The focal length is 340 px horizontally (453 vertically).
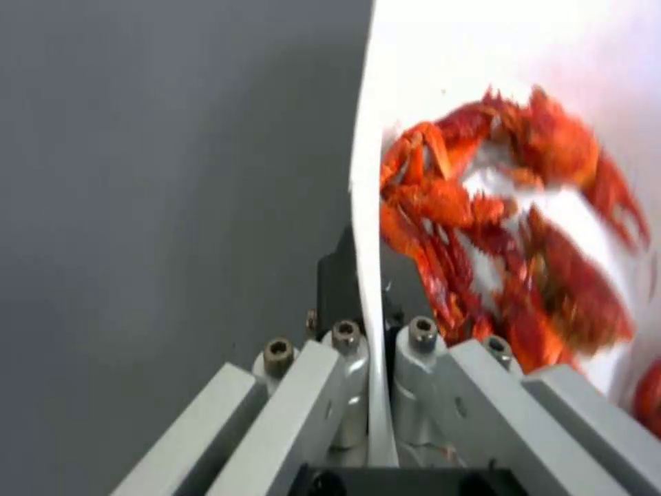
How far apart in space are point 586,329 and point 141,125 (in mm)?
226

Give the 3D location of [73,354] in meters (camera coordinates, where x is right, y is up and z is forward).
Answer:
(-0.107, -0.034, 0.136)

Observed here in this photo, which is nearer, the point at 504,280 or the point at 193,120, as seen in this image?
the point at 504,280

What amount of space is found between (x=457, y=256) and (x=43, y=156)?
0.201 meters

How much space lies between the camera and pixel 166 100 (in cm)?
18.2

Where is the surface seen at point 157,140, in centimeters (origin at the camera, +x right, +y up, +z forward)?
(-9.1, 4.2, 17.4)

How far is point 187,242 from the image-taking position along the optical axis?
0.162 metres

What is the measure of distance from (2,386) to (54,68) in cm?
12.1

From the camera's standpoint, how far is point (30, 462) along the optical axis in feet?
0.403

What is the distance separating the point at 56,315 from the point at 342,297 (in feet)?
0.404

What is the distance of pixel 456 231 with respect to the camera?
0.159m

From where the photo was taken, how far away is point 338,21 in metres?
0.232

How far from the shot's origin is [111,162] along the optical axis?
6.48 inches

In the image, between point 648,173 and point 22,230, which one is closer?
point 22,230

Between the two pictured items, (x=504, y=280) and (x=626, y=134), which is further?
(x=626, y=134)

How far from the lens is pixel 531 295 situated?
15.3cm

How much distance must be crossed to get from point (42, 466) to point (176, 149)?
0.381 feet

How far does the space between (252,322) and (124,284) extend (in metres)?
0.058

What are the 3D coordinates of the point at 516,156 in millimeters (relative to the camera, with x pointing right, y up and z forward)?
(99, 36, 177)

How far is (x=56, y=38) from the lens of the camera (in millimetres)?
178

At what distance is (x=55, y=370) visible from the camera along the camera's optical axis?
0.133 m
